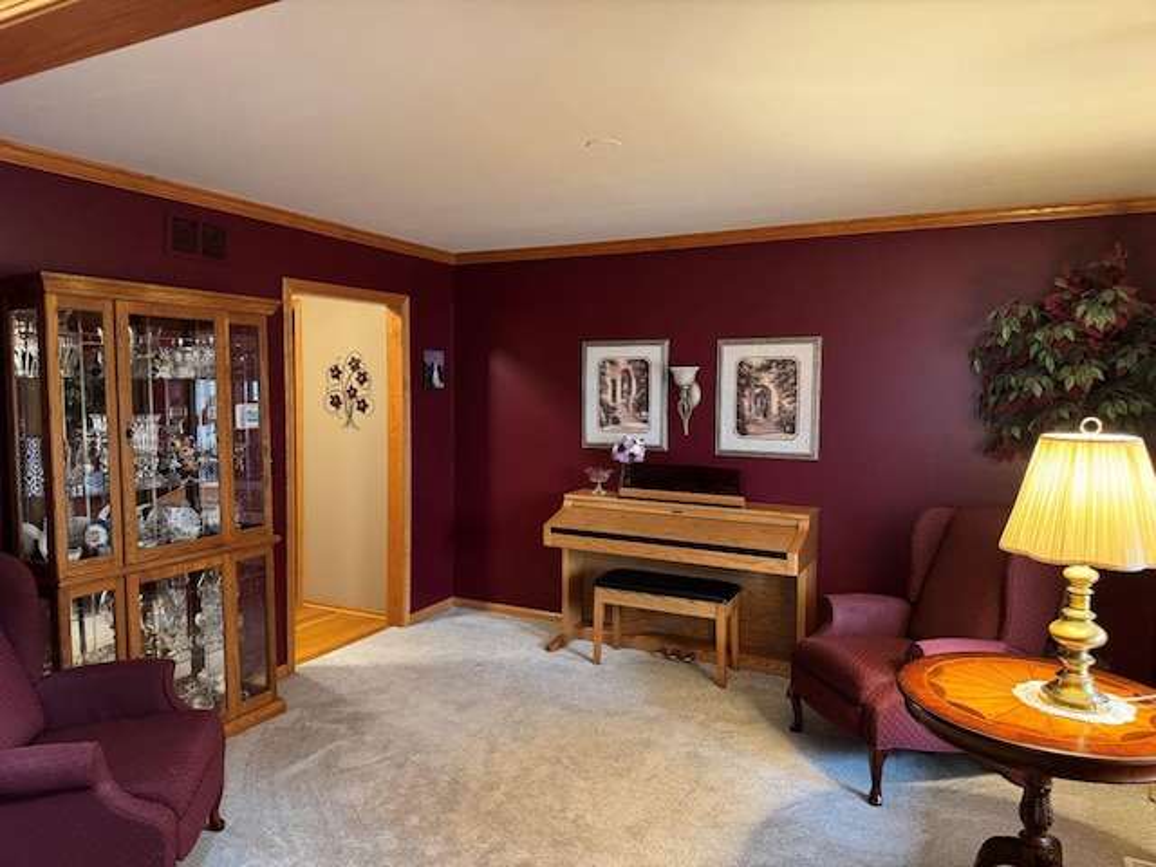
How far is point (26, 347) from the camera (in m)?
2.801
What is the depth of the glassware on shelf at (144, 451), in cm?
308.2
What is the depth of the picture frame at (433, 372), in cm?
495.7
